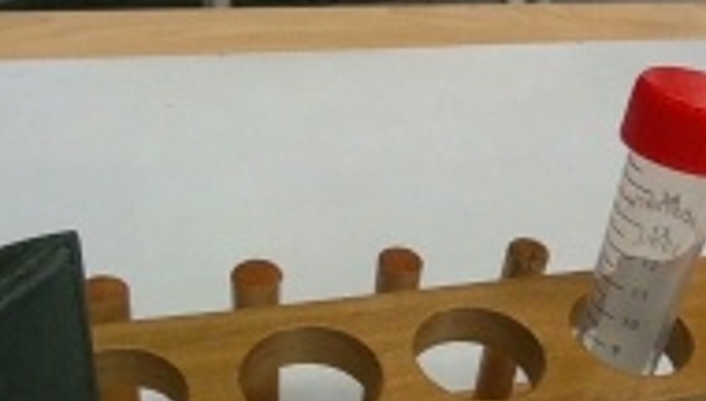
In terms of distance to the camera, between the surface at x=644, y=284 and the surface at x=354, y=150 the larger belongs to the surface at x=354, y=150.
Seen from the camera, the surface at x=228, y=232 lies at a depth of 29 centimetres.
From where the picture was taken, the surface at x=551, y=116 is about 38 centimetres away.
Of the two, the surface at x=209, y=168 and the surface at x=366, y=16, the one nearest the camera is the surface at x=209, y=168.
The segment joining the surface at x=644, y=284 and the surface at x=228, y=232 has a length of 18 centimetres.
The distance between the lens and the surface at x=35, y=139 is 33 centimetres.
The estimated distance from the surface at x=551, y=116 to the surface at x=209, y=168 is 16 centimetres.
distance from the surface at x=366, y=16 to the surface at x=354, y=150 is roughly 18 centimetres
